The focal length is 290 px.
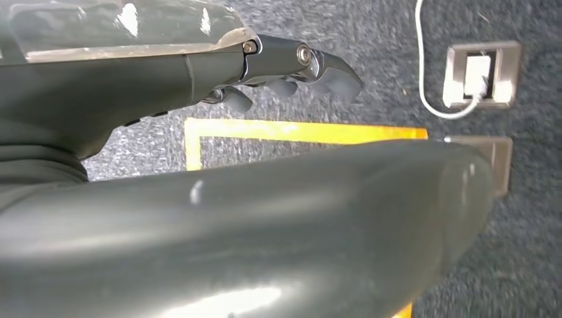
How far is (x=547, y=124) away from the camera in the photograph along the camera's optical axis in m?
0.505

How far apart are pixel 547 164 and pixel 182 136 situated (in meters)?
0.769

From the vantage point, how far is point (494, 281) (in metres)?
0.576

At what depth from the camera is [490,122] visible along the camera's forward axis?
0.528m

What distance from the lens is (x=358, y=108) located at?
58.9cm

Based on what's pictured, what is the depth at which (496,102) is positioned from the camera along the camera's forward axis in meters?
0.518

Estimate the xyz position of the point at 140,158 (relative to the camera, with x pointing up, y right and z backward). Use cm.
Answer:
(1.0, -38.6, -77.0)

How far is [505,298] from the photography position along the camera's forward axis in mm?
576

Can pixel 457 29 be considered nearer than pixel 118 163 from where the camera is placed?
Yes

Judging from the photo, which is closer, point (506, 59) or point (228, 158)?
point (506, 59)

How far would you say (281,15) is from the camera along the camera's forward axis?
59.4 centimetres

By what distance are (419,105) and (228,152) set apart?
17.10 inches

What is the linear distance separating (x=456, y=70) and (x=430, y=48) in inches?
2.50

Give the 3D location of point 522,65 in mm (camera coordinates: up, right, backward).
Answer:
(170, 424, -500)

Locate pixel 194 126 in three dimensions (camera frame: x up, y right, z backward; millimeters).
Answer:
(86, -218, -706)

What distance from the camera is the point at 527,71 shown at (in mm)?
499

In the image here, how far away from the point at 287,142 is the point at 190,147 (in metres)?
0.256

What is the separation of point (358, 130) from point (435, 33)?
0.226 metres

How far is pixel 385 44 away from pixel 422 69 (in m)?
0.086

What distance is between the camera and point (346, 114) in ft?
1.967

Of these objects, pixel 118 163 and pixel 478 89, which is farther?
pixel 118 163
